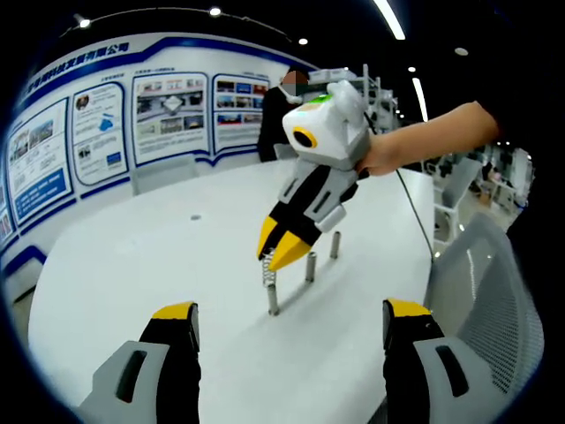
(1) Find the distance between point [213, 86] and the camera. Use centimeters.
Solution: approx. 178.4 centimeters
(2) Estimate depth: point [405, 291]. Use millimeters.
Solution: approx. 263 millimeters
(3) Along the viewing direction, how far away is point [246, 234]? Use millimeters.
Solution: approx. 443 millimeters
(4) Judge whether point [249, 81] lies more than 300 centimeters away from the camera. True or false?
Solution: false
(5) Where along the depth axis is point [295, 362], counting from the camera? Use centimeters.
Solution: approx. 17.4 centimeters
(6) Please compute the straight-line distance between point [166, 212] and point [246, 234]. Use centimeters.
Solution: approx. 35.7 centimeters
